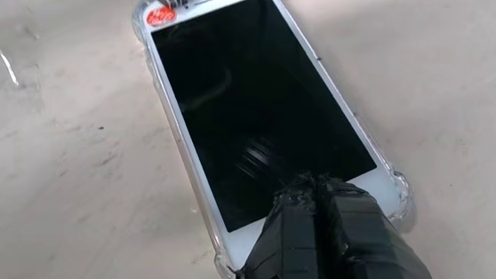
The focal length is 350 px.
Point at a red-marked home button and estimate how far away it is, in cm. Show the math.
Position in the image: (161, 15)
Endpoints: (145, 20), (174, 11)
Size in the image = sqrt((174 - 145)^2 + (20 - 11)^2) = 30 px
True size: about 1.1 cm
Depth = focal length * true size / size in the image = 350 * 1.1 / 30 = 12.8 cm
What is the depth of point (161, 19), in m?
0.132
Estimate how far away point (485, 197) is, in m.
0.096
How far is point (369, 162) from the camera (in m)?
0.104
